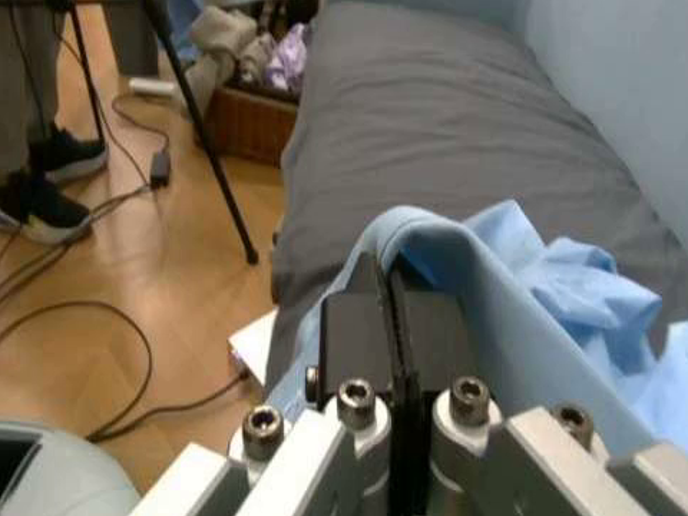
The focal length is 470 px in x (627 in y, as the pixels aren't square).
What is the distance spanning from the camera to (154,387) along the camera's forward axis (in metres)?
0.925

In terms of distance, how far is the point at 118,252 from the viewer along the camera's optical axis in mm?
1191

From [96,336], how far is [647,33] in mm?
1173

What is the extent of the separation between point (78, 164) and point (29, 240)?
275 mm

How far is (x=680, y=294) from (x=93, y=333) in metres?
1.060

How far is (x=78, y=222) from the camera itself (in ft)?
3.957

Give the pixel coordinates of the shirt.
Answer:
[571,298]

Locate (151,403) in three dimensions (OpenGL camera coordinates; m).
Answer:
(-0.380, -0.214, -0.900)

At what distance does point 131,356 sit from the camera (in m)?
0.971

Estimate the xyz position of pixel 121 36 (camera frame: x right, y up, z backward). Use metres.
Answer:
(-0.945, 0.702, -1.982)

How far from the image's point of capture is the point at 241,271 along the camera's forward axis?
1202 millimetres

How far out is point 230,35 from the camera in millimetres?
1482

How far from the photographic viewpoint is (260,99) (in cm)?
151.2

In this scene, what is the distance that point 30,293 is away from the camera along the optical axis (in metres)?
1.058

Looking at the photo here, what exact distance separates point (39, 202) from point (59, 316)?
295 mm

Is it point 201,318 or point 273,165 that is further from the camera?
point 273,165
